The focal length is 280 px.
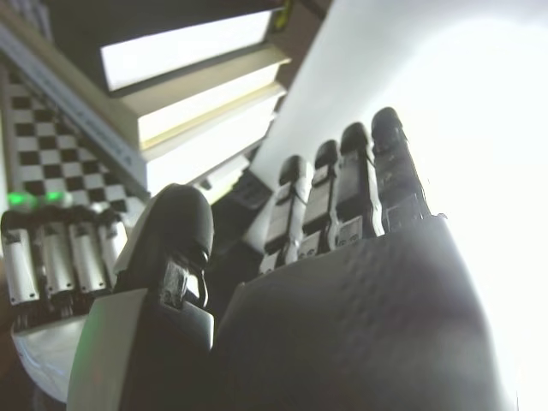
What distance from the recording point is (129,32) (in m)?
0.152

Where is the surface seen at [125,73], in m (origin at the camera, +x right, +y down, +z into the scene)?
(-0.098, -0.085, 0.164)

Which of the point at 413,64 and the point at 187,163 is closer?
the point at 187,163

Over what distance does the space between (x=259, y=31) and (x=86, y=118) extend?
154 mm

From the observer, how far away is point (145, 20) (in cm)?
16.3

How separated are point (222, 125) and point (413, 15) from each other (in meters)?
0.243

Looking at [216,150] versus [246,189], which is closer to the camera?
[216,150]

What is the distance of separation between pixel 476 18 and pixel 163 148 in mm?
323

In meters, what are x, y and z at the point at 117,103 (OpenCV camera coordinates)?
(-0.110, -0.072, 0.176)

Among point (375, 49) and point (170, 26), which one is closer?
point (170, 26)

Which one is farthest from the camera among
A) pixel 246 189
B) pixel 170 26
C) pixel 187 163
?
pixel 246 189

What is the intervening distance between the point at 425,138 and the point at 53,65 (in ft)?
1.271

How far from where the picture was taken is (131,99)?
172 mm

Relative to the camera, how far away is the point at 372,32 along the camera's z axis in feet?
1.077

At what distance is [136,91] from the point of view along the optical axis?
17.6 cm

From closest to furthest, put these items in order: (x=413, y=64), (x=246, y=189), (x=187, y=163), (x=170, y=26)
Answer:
(x=170, y=26) < (x=187, y=163) < (x=413, y=64) < (x=246, y=189)

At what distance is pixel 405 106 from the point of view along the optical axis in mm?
359

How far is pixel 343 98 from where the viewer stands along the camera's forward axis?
1.280 ft

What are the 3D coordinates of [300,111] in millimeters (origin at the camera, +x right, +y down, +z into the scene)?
(11, -165, 437)

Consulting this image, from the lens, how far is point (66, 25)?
0.502 feet

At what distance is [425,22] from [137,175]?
32.5cm

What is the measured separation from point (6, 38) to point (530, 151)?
514mm

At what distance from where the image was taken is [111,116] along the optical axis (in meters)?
0.191
